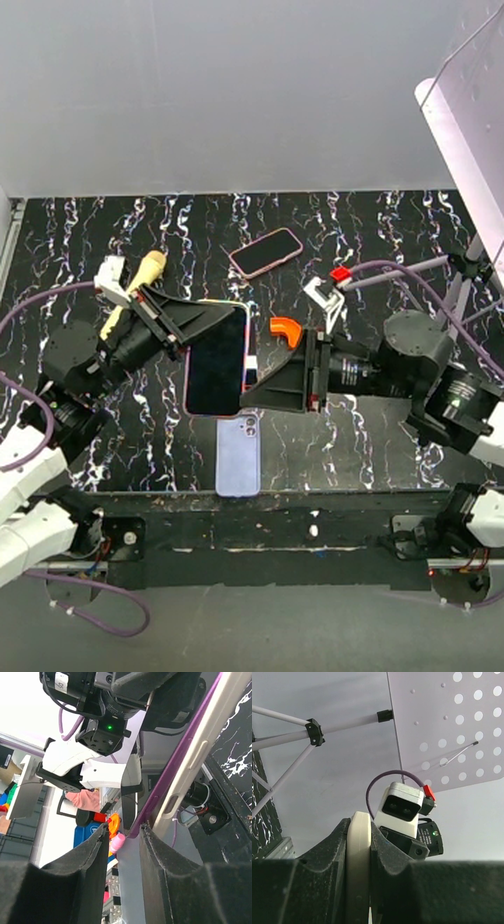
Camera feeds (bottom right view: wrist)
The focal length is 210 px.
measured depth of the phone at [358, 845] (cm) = 9
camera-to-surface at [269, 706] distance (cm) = 69
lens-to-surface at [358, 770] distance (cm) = 74
